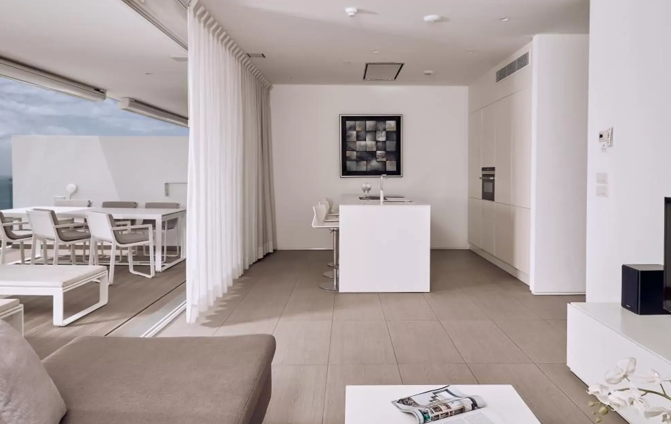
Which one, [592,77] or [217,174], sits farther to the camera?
[217,174]

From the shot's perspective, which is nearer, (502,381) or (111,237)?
(502,381)

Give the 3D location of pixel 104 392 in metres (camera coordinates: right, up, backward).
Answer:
(-0.83, -0.65, -1.82)

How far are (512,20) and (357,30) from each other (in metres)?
1.44

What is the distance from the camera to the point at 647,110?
2940 millimetres

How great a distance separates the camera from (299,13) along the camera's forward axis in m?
4.14

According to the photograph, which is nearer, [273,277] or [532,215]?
[532,215]

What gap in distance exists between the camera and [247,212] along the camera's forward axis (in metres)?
6.12

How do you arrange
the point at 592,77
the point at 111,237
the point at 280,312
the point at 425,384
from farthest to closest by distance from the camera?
the point at 111,237 > the point at 280,312 > the point at 592,77 > the point at 425,384

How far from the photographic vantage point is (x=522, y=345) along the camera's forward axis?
133 inches

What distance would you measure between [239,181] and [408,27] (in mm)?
2447

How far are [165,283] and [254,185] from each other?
1649 millimetres

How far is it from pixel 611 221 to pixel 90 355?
11.0ft

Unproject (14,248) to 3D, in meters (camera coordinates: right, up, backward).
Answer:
(-5.15, -0.57, -8.09)

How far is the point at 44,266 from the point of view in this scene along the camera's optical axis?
4.36 meters

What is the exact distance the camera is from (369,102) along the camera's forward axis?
7406 millimetres

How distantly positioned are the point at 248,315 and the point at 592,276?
283cm

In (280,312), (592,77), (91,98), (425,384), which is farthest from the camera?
(91,98)

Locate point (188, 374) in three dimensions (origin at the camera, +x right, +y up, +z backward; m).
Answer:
(-0.58, -0.64, -1.97)

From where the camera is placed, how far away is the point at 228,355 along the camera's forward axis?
2.15 m

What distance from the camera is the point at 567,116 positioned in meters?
4.63

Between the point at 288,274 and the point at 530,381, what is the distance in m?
3.54

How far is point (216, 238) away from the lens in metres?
4.64
